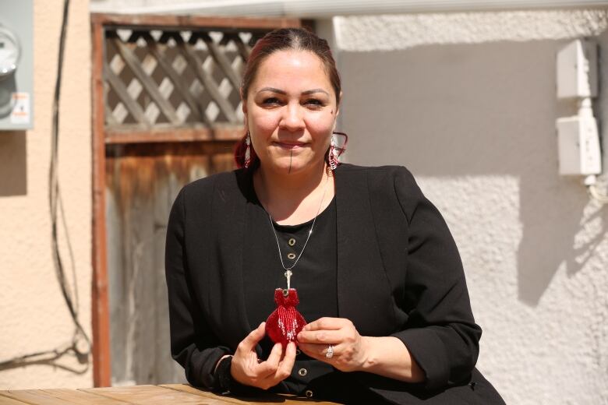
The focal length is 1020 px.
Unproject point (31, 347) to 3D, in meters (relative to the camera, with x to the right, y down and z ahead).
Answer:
(-1.29, 0.69, 4.85)

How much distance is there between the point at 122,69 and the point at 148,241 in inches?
35.8

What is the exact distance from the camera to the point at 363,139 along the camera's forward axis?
5.38 m

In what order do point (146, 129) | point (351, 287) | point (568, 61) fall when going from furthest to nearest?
point (146, 129), point (568, 61), point (351, 287)

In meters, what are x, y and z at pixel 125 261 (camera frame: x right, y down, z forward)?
(-0.92, 0.30, 5.27)

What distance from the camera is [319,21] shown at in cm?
543

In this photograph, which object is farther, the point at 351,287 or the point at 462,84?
the point at 462,84

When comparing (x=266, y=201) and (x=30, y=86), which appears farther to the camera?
(x=30, y=86)

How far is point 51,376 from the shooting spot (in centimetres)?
491

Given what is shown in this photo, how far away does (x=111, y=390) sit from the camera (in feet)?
8.70

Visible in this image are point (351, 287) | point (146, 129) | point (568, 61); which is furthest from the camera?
point (146, 129)

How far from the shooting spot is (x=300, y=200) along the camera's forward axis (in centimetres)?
274

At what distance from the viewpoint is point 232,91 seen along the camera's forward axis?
18.2 feet

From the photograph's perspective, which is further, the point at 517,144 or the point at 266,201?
the point at 517,144

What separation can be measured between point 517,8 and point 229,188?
229cm

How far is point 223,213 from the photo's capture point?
2.70m

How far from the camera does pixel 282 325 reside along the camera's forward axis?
236cm

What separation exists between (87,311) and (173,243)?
2485 millimetres

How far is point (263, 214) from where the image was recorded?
107 inches

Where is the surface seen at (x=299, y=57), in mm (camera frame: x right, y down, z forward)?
(-11, -371, 2613)

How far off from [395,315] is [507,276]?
90.2 inches

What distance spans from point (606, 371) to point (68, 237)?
8.46ft

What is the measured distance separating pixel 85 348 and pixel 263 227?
261 centimetres
